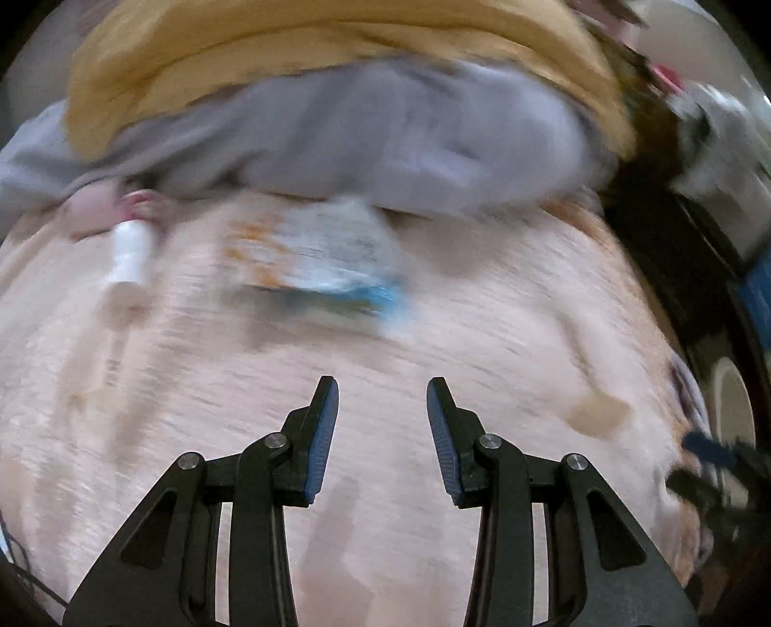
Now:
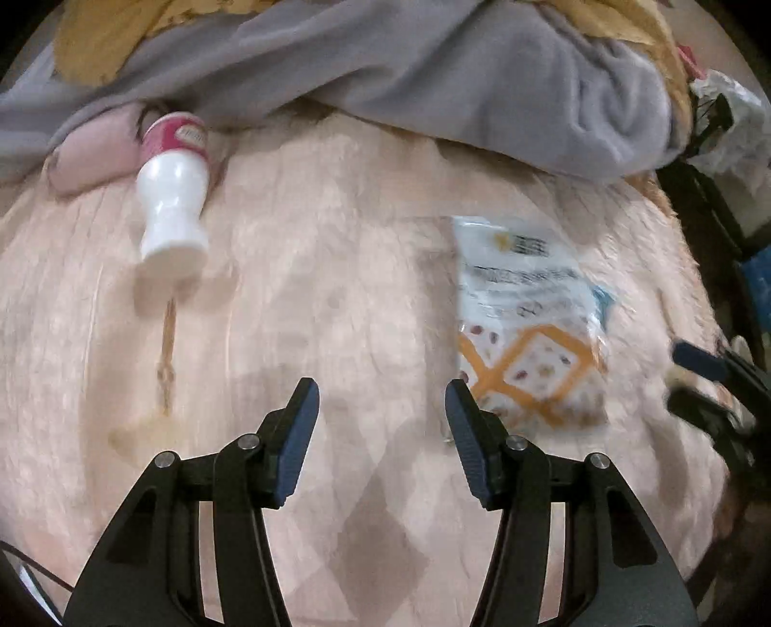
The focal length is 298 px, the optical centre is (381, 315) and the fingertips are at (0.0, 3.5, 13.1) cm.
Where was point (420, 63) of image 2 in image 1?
[292, 137]
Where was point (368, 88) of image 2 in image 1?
[265, 165]
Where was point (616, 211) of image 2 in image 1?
[508, 240]
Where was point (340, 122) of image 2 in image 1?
[243, 198]
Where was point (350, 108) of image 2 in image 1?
[254, 182]
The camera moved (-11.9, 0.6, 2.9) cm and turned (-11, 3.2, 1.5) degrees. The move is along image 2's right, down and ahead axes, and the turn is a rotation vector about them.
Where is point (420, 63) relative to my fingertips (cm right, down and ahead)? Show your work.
Match in image 1: (292, 137)
Lens distortion: too large to triangulate
Depth by eye ~ 14.7 cm
Right of the camera ~ 2.6 cm
Down from the camera ~ -17.1 cm
From the fingertips = (right, down, depth) - fingertips = (2.6, -17.1, 14.7) - (0.0, 3.5, 13.1) = (2.6, -20.6, 1.6) cm
Is that point where the fingertips would close? no
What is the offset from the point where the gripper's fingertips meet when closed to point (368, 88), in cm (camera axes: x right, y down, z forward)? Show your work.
Match in image 1: (265, 165)
Lens distortion: too large to triangulate
Depth by eye ~ 16.8 cm
Right of the camera ~ -0.9 cm
Down from the camera ~ -16.2 cm
From the fingertips = (right, down, depth) - fingertips = (-0.9, -16.2, 16.8) - (0.0, 3.5, 13.1) = (-0.9, -19.7, 3.7) cm
Is that point where the fingertips would close? no
